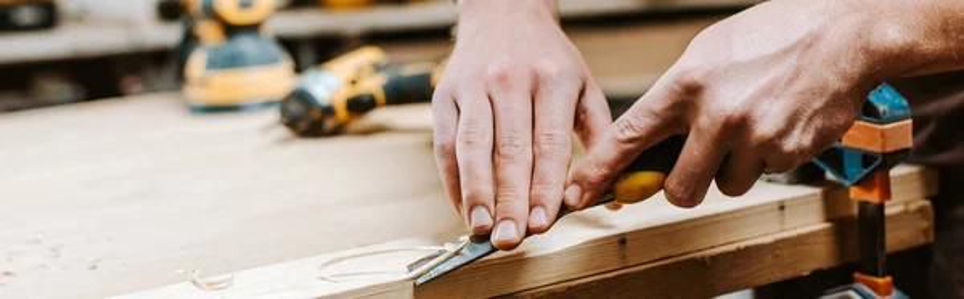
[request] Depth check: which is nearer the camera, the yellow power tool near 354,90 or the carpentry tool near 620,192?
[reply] the carpentry tool
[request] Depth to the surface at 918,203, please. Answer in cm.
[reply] around 114.0 centimeters
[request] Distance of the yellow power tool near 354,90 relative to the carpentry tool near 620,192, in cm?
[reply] around 64.4 centimeters
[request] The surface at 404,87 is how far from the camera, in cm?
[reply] around 157.6 centimeters
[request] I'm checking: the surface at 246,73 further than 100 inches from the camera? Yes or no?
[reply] no
